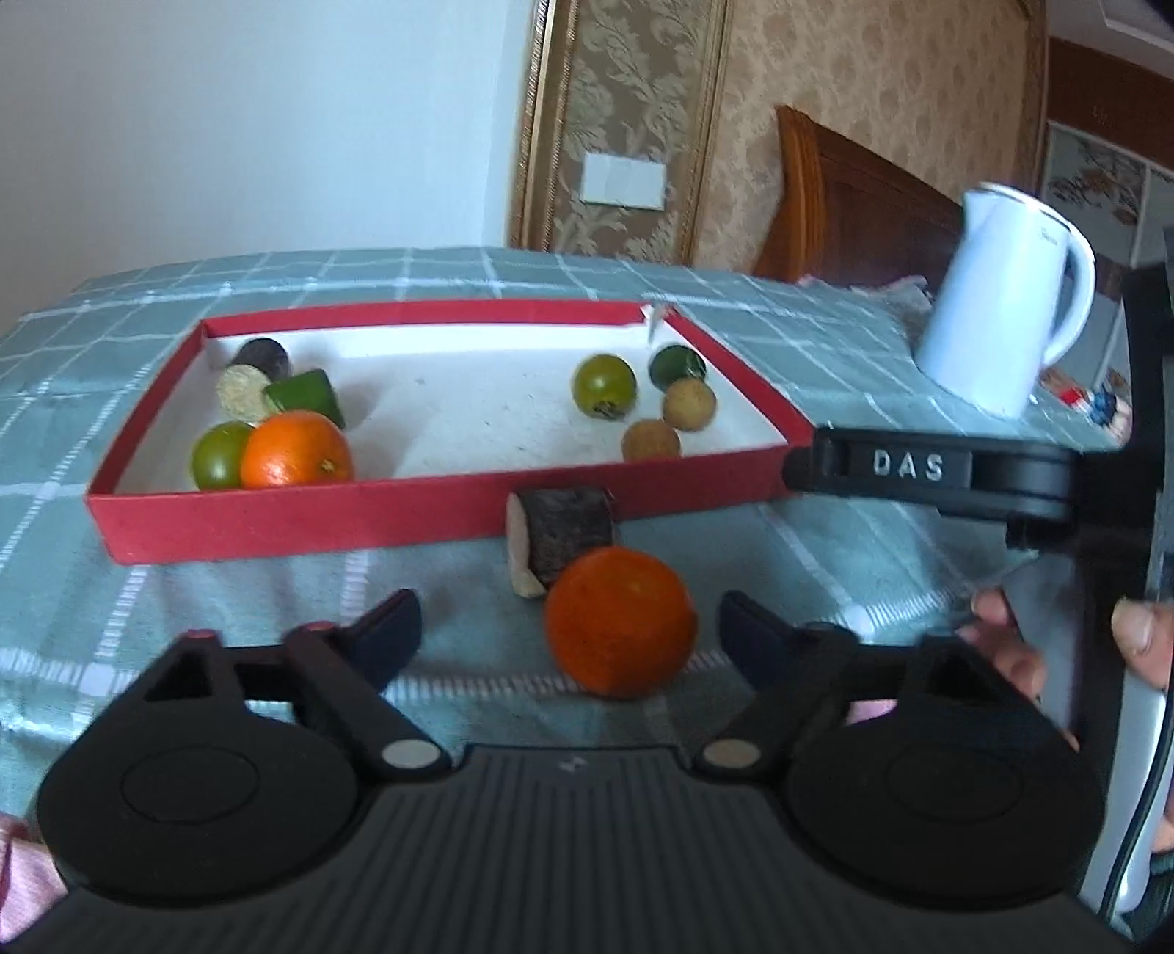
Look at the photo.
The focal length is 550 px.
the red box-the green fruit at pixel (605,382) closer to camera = green fruit
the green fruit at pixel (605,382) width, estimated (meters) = 0.033
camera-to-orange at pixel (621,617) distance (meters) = 0.138
